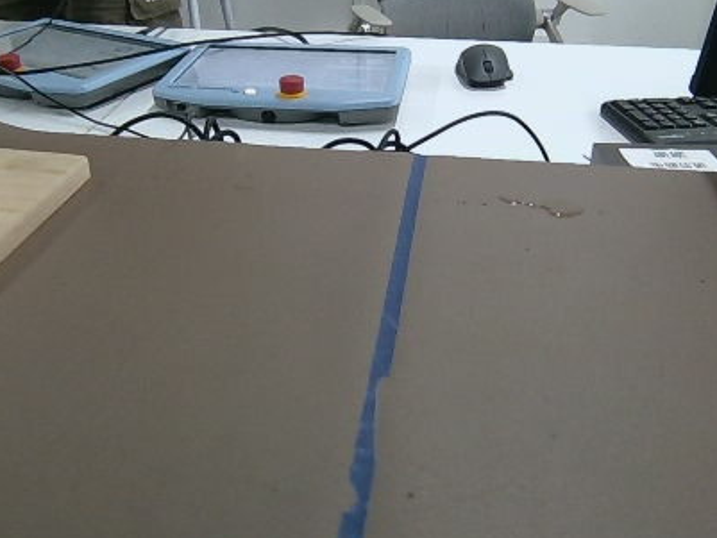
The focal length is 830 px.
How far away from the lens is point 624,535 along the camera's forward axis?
32.6 cm

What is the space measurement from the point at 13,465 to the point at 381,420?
159 mm

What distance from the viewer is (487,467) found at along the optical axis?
35.6 centimetres

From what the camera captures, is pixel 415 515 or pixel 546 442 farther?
pixel 546 442

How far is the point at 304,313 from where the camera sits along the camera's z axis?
0.448 m

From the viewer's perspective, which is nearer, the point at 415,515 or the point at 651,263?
the point at 415,515

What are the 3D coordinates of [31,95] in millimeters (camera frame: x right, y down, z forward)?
(-402, -213, 996)

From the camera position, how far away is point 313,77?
1003mm

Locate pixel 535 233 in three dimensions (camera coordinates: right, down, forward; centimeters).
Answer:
(11.3, -2.3, 53.1)

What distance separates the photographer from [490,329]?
440 mm

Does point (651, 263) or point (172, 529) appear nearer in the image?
point (172, 529)

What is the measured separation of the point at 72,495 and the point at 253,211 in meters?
0.252

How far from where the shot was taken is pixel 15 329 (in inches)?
17.02

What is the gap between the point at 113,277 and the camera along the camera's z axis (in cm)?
47.7

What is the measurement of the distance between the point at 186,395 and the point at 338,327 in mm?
90

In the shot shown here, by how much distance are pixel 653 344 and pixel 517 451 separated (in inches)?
4.52

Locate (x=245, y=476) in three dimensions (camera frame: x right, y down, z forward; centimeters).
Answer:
(-4.7, 8.6, 34.8)

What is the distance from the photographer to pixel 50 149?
24.46 inches

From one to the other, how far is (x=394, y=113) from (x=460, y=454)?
644mm

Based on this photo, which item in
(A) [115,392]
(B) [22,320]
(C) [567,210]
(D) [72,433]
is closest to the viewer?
(D) [72,433]

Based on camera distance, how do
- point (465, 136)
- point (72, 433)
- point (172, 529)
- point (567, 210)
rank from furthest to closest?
point (465, 136) → point (567, 210) → point (72, 433) → point (172, 529)

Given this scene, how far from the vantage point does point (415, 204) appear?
0.561 metres

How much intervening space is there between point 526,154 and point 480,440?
57.0 centimetres
